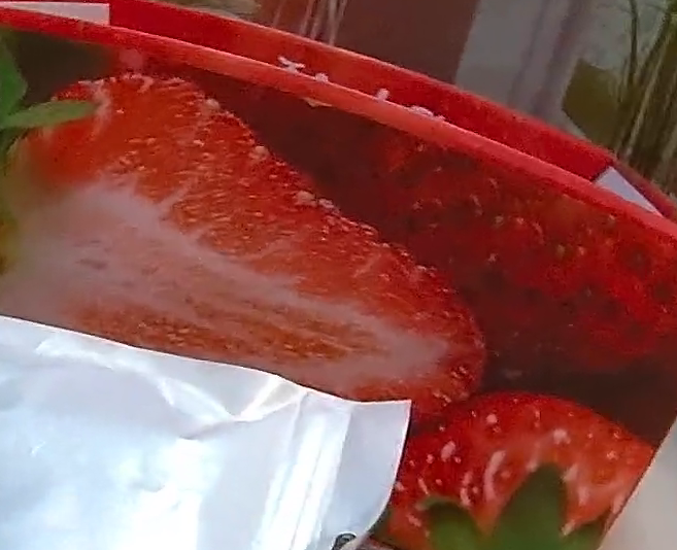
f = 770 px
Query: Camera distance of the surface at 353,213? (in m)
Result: About 0.207 meters.
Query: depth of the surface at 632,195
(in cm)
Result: Looks like 33.1 centimeters.
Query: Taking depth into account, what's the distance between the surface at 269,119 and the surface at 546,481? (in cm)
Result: It's about 12.9 centimeters.
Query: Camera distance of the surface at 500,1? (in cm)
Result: About 62.5 centimeters from the camera.
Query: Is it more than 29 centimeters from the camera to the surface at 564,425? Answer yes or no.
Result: No
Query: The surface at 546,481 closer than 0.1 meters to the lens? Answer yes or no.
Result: No
